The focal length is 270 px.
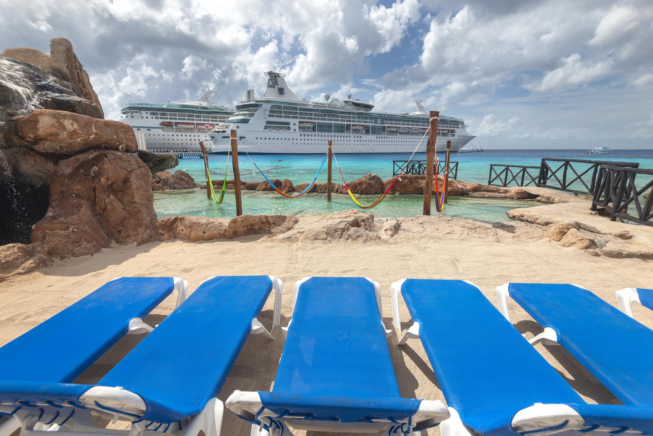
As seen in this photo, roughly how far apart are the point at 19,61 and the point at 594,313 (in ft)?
21.2

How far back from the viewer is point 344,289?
194 cm

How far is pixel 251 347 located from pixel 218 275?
1061 millimetres

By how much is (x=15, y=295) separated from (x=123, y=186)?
179 cm

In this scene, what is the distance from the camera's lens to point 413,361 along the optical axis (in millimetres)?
1635

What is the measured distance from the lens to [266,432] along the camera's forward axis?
1.04 metres

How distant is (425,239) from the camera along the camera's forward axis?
3770 millimetres

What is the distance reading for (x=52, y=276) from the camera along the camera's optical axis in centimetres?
262

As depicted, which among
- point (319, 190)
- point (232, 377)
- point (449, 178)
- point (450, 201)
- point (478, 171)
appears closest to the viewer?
point (232, 377)

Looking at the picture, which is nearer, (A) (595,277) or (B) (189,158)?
(A) (595,277)

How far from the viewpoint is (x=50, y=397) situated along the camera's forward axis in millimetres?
776

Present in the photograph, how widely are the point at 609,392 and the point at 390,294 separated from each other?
1369mm

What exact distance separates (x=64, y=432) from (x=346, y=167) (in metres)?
23.1

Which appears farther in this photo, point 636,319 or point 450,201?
point 450,201

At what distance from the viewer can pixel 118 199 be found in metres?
3.64

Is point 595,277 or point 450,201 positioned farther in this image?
point 450,201

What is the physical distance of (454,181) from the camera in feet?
32.8

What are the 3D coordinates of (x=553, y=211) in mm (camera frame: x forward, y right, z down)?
(5875, 4895, -136)

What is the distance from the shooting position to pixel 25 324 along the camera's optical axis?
6.18 feet

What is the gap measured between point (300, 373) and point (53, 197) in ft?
12.9

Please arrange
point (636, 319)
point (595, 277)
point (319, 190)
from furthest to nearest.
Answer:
1. point (319, 190)
2. point (595, 277)
3. point (636, 319)

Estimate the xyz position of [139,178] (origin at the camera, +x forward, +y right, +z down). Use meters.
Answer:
(3.82, -2.62, -0.55)

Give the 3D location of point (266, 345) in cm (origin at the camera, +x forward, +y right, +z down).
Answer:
(177, -39, 83)
